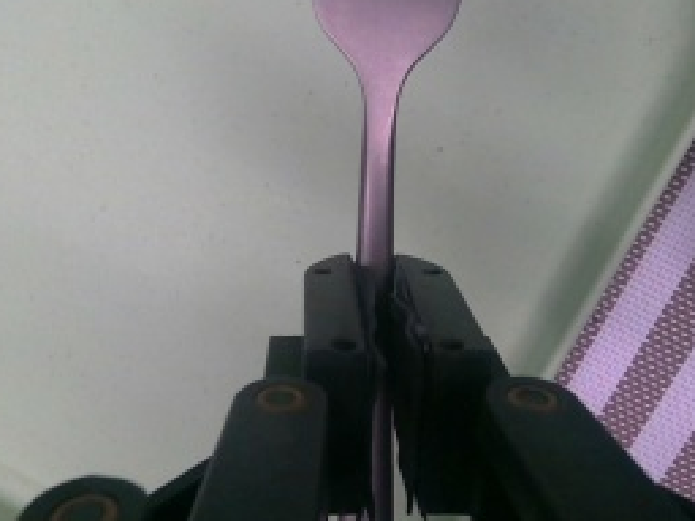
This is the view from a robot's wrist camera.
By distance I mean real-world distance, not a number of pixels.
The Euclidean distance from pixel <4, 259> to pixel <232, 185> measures 0.074 m.
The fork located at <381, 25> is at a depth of 0.092 m.
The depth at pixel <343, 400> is 0.075 m.
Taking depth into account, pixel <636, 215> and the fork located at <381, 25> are 0.080 m apart.
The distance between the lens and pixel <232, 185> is 0.161 m.
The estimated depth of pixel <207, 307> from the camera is 0.167 m.
